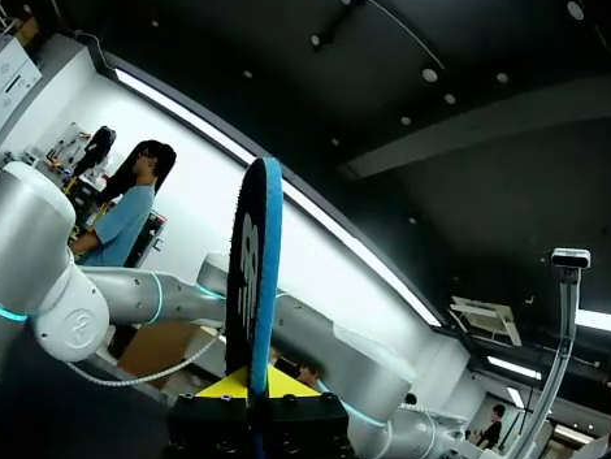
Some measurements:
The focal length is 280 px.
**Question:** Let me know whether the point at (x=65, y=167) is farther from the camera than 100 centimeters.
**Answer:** yes

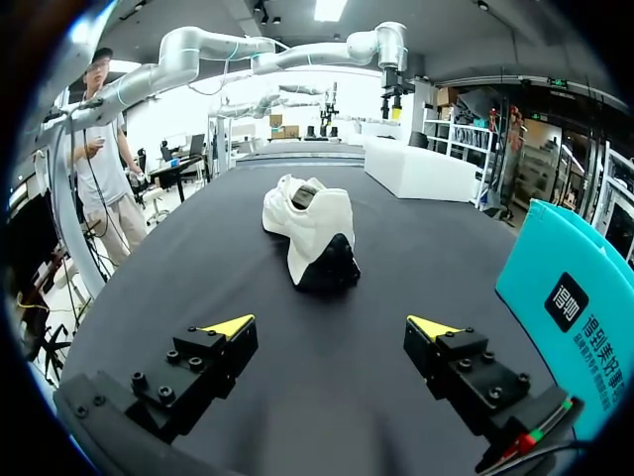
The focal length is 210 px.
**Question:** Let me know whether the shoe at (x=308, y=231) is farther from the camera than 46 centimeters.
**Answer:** no

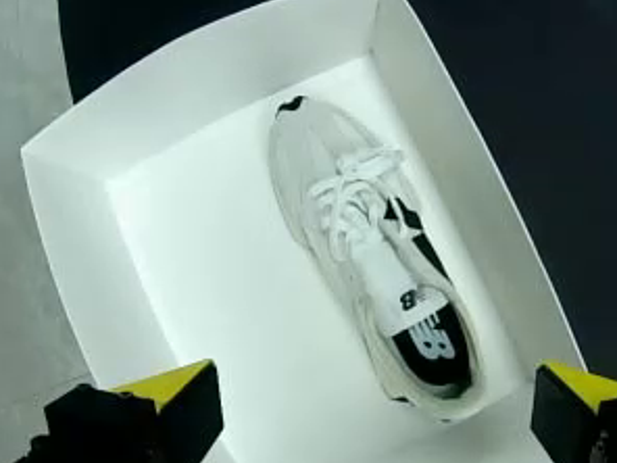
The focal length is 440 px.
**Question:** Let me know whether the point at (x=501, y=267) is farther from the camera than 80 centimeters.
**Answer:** no

